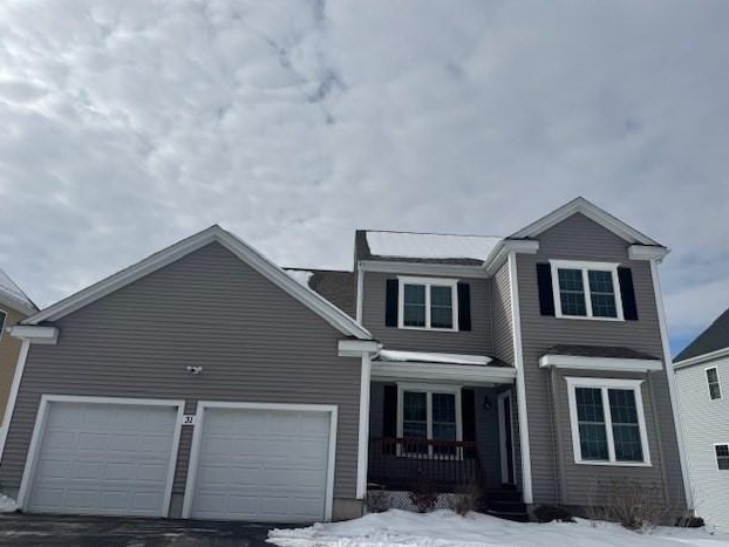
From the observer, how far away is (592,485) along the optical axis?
11305 millimetres

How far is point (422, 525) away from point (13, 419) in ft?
27.9

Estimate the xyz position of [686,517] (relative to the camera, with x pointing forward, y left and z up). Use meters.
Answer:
(11.21, -7.00, -5.31)

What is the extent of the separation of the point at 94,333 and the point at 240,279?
3.34 m

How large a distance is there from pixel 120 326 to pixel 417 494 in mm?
7432

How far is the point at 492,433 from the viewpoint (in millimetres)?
13817

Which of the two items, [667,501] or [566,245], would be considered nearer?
[667,501]

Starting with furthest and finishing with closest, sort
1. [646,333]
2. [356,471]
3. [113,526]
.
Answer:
[646,333] → [356,471] → [113,526]

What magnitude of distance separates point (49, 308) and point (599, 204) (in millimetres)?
13907

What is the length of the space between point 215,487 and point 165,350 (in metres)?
3.05

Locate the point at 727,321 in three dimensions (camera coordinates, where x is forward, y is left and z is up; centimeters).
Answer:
(2087, -1470, -195)

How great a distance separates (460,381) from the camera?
1374 cm

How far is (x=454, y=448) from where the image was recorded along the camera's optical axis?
12910mm

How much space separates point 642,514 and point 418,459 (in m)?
4.80

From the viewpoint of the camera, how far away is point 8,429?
34.3 feet

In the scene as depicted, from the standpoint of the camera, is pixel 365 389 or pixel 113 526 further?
pixel 365 389

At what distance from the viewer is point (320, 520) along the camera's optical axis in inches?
393

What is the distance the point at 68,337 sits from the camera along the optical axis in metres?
11.1

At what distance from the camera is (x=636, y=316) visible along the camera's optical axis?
13215mm

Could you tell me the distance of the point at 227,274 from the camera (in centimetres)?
1173

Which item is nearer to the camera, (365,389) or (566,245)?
(365,389)

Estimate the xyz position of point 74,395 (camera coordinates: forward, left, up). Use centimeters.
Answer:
(1072, 609, -256)

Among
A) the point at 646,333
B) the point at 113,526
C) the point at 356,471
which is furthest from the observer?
the point at 646,333
